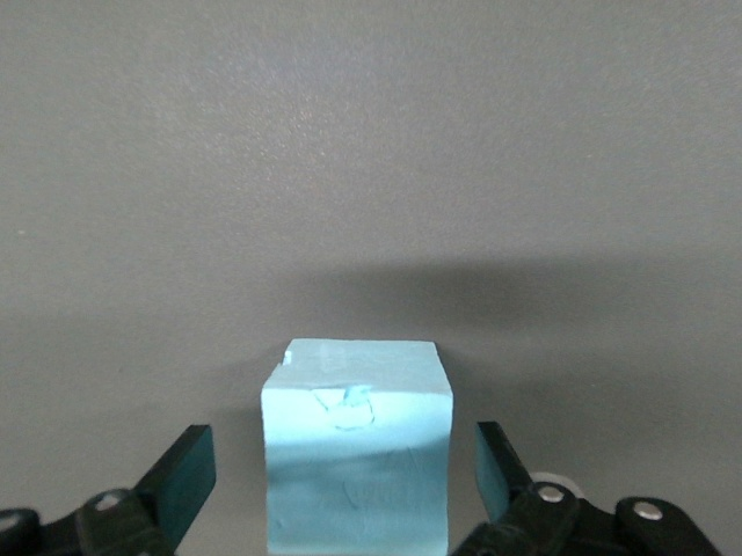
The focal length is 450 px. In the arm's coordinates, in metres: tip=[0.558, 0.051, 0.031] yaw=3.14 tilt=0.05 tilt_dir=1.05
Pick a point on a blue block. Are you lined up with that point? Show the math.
Blue block: at (356, 411)
Where the gripper would land: (346, 452)
Error right in the picture ≈ 0.006 m
Error up in the picture ≈ 0.026 m
Picture right, in the arm's axes = (cos(yaw), sin(yaw)) = (cos(3.14), sin(3.14)) = (-1.000, 0.002)
Picture up, in the arm's axes = (-sin(yaw), cos(yaw)) = (-0.002, -1.000)
Move = error right * picture right + error up * picture up = 0.006 * (-1.000, 0.002) + 0.026 * (-0.002, -1.000) = (-0.006, -0.026) m
Target = tip + move = (0.558, 0.051) + (-0.006, -0.026) = (0.552, 0.025) m
Length of the move = sqrt((-0.006)^2 + (-0.026)^2) = 0.027 m
Lined up (within 0.02 m)? 0.027 >= 0.02, so no
